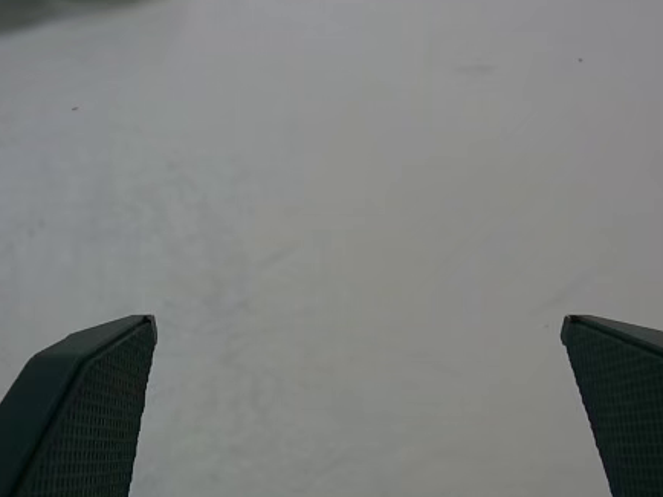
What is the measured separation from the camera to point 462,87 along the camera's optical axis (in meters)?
0.283

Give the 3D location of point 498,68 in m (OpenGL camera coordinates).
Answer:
(0.080, 0.086, -0.296)

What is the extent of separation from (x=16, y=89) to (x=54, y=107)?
31mm

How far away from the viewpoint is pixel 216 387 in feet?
0.568

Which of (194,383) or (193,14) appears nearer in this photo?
(194,383)

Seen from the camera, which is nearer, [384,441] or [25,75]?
[384,441]

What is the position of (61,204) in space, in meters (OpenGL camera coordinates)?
(-0.106, 0.017, -0.231)

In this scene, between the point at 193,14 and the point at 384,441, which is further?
the point at 193,14

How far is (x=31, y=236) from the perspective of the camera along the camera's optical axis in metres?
0.221

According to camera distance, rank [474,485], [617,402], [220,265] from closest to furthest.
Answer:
[617,402] < [474,485] < [220,265]

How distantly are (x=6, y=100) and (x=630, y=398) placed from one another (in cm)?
29.7

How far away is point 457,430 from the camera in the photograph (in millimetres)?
160

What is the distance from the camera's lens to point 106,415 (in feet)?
0.252

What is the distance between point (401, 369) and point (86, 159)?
162 millimetres

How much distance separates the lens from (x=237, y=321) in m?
0.189

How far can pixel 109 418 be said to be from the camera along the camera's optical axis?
7.8 cm

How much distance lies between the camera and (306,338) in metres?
0.183

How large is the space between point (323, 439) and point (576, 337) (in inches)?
3.23

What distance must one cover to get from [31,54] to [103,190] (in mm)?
133

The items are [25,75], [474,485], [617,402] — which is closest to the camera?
[617,402]

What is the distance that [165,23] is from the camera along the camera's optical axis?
33.7cm

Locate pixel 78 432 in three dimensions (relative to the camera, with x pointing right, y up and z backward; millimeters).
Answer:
(-29, -21, -68)

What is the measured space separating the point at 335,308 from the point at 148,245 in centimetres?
7.3
